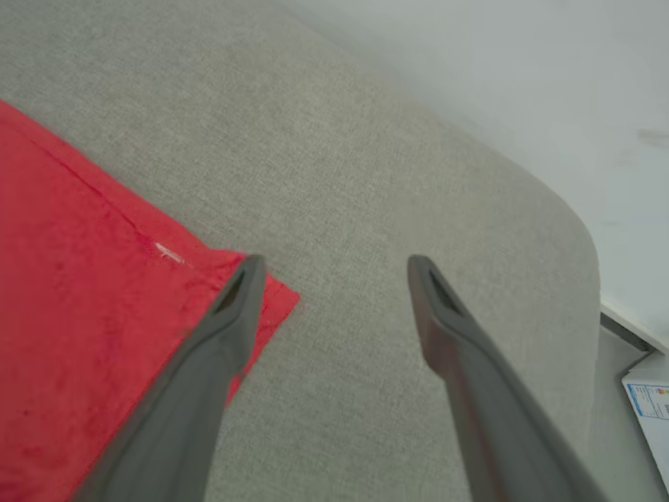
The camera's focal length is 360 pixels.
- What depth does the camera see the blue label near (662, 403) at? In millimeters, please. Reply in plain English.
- The distance between the lens and the blue label near (662, 403) is 701 mm.
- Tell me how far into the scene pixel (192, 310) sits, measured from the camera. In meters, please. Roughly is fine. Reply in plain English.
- Looking through the camera, pixel (192, 310) is about 0.20 m away.
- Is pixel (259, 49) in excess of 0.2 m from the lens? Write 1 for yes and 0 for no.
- 1
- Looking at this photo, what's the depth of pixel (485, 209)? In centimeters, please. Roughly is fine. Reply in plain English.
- Pixel (485, 209) appears at a camera distance of 32 cm.
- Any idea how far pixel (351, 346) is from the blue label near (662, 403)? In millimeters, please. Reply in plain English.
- The 3D distance between pixel (351, 346) and the blue label near (662, 403) comes to 832 mm.
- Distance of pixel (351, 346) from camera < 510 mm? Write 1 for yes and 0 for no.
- 1
